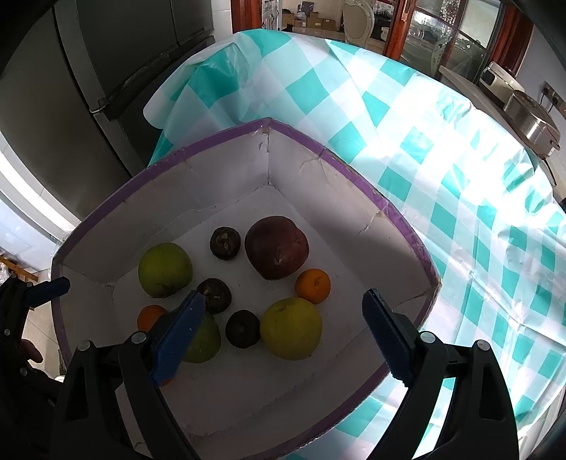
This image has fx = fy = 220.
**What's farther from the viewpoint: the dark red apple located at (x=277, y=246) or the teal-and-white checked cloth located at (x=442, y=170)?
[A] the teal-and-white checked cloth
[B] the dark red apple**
A

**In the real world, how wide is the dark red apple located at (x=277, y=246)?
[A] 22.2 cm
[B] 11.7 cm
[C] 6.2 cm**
C

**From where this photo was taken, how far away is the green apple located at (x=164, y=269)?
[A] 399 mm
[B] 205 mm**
B

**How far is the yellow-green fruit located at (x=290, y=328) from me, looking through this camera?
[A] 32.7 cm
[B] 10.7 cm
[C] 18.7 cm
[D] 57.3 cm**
C

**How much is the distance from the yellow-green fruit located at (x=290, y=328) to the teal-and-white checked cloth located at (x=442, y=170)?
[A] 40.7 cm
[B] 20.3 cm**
A

